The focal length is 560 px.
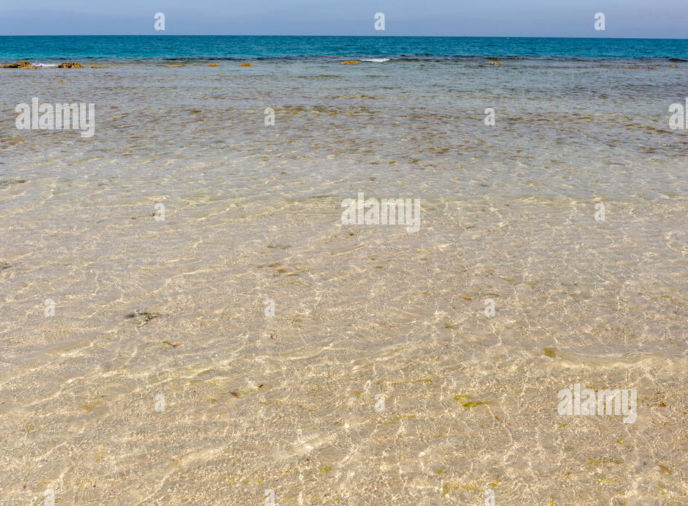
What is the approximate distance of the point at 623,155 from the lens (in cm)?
1280

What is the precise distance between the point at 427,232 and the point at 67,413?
17.0 feet

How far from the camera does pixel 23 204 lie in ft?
30.6

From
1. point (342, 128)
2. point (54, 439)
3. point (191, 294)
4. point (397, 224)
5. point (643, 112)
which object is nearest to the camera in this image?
point (54, 439)

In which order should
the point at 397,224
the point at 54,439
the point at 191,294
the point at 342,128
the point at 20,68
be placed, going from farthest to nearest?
1. the point at 20,68
2. the point at 342,128
3. the point at 397,224
4. the point at 191,294
5. the point at 54,439

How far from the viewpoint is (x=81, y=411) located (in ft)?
14.5

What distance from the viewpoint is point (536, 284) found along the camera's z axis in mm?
6368

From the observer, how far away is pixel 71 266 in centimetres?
700

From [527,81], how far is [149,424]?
111 feet

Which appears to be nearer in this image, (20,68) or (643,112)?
(643,112)

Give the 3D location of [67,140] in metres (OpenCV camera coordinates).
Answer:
(-7.09, -2.90, 14.83)

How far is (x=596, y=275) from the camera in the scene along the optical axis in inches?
259

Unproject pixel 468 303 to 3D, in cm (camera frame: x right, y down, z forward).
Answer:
(135, 54, 597)

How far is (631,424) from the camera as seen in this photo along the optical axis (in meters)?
4.09

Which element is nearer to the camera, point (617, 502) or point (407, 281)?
point (617, 502)

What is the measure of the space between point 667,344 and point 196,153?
427 inches

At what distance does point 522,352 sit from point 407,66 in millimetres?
45803

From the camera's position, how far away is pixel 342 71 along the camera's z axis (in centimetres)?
4083

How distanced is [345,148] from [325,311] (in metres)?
8.71

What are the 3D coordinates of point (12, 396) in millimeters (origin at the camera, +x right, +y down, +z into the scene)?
(-2619, 1138, 4632)

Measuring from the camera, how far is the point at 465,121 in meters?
18.0

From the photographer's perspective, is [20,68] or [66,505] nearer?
[66,505]

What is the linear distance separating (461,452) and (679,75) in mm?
45592
